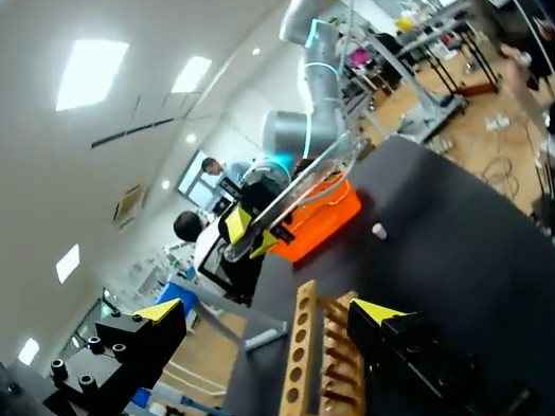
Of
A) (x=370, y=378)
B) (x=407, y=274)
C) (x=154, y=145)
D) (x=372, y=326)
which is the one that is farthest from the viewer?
(x=154, y=145)

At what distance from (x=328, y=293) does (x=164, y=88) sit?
3.084 m

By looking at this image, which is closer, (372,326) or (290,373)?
(372,326)

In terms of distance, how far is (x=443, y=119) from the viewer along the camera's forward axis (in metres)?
1.561

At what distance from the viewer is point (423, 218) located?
344 mm

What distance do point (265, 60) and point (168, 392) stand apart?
221.20 inches

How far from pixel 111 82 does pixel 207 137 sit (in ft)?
13.153

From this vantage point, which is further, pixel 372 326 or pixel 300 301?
pixel 300 301

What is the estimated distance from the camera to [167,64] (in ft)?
6.708

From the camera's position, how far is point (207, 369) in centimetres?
222.4

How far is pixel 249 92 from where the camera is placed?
478.4 centimetres

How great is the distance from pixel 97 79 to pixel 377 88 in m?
4.633

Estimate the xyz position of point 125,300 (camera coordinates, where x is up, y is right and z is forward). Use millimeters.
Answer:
(-1952, -3257, 3733)

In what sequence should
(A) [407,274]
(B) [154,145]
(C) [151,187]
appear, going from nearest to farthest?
(A) [407,274] < (B) [154,145] < (C) [151,187]

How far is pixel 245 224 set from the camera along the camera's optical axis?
0.808 feet

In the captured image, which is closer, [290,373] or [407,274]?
[290,373]

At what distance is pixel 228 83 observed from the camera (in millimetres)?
3955

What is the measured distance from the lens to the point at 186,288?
41.3 centimetres

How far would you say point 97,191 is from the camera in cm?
243.0

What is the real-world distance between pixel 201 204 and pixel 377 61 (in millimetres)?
5810

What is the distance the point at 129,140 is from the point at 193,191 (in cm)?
376.1

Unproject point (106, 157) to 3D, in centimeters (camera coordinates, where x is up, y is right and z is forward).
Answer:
(68.4, -214.2, 219.2)

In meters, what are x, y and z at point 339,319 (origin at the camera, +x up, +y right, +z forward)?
(-0.160, 0.092, 0.290)
